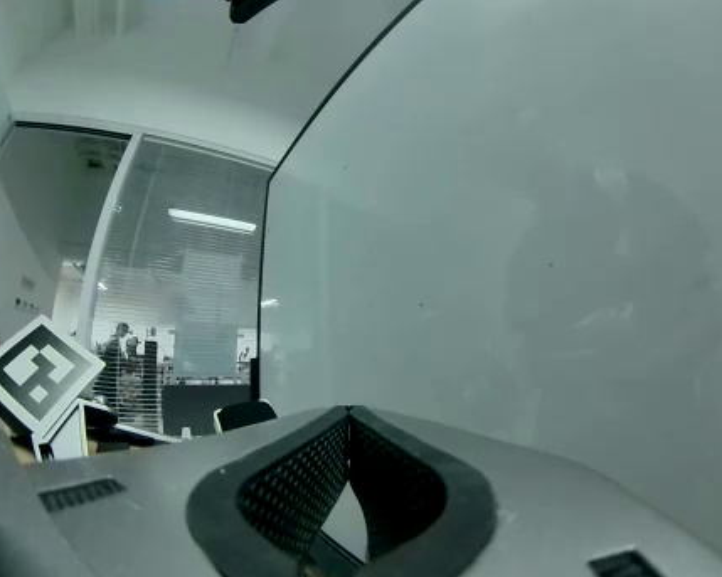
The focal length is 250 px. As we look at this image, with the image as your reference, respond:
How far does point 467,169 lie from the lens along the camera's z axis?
0.209m

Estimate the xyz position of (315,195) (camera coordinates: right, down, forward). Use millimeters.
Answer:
(-83, -170, 444)

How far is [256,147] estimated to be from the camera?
1485mm

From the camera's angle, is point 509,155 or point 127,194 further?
point 127,194

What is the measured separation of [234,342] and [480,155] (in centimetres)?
128.7

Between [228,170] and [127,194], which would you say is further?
[228,170]

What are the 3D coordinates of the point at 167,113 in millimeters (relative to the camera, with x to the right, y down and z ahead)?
(-1184, -1082, 1133)

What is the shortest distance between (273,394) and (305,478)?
18.81 inches

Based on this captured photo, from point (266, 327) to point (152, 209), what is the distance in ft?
3.579

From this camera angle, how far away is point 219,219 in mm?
1270

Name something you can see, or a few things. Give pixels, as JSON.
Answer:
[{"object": "whiteboard", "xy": [605, 236]}]

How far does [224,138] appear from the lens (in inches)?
53.22

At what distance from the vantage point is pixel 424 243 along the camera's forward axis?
0.239m

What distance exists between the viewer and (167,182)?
111.2cm

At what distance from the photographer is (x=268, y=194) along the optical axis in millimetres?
709

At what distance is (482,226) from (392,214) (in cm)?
11.0

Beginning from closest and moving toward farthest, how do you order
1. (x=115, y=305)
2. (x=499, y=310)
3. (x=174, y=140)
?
(x=499, y=310) → (x=115, y=305) → (x=174, y=140)

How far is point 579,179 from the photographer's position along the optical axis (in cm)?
13.6
